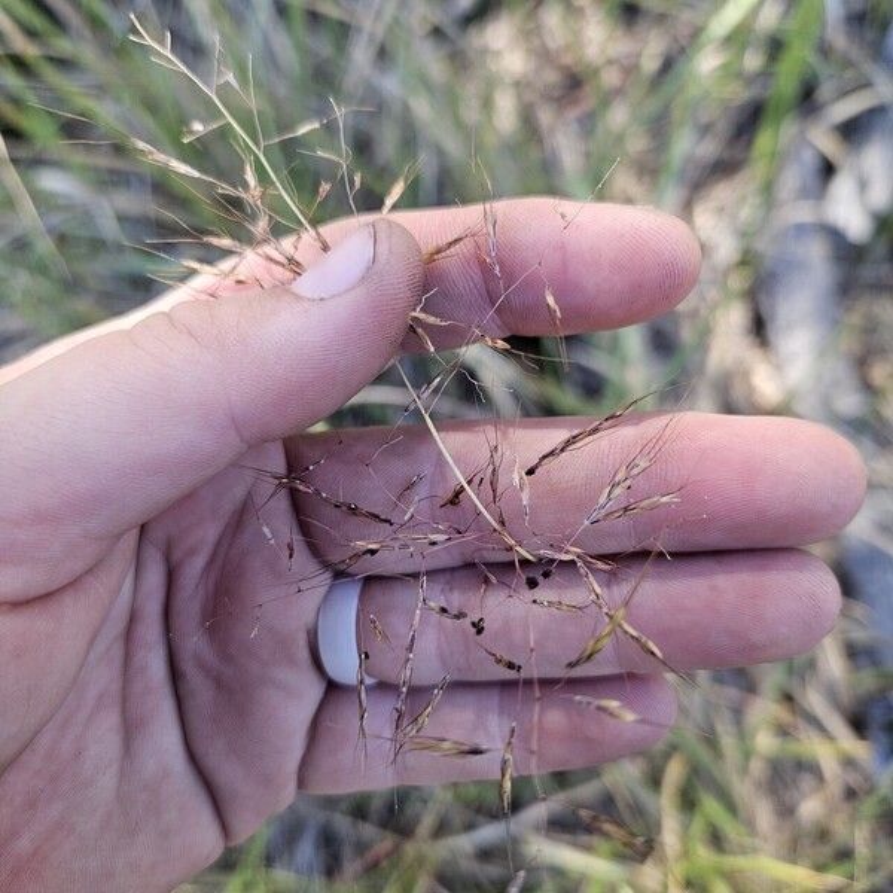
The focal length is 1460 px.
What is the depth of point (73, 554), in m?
0.20
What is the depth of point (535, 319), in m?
0.22
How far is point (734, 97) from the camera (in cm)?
27.9
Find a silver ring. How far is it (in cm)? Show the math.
Pixel: (340, 631)
Edge pixels: (340, 578), (340, 683)
Apparent span = 683 - 578 = 105 px
Real span ~ 1.6 cm
Distance = focal length * real span / apparent span = 1460 * 1.6 / 105 = 22.2 cm
